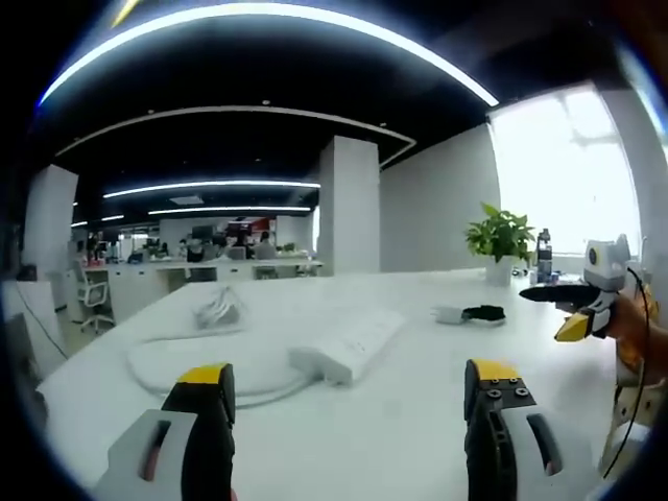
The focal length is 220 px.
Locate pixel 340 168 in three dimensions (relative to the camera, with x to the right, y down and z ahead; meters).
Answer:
(-0.049, -1.479, 3.283)

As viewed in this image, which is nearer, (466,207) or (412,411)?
(412,411)

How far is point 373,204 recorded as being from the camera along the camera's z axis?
353.5cm

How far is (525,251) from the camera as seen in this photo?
744mm

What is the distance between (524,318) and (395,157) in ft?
12.495

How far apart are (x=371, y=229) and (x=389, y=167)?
1406 millimetres

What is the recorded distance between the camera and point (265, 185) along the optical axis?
15.271ft

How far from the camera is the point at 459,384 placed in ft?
0.623

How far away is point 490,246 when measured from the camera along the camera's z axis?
0.819 meters

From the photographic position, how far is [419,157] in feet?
10.443

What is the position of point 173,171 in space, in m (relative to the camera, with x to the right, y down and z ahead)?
(-3.747, -1.990, 3.487)

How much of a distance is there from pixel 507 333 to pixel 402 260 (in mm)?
3488

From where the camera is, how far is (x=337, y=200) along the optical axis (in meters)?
3.317

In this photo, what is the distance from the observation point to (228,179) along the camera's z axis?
4.157m

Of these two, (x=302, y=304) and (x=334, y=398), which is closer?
(x=334, y=398)

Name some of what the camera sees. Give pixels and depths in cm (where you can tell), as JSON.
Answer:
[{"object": "dark bottle", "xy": [544, 256]}, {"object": "leafy green plant", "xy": [501, 246], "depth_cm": 78.6}, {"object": "broad white desk", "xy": [397, 438], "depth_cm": 12.5}, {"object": "long white power strip", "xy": [350, 347], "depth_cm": 25.3}]

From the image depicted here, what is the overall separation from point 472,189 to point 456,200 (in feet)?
0.987

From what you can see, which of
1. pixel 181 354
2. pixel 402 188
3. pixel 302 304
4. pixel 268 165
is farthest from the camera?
pixel 268 165
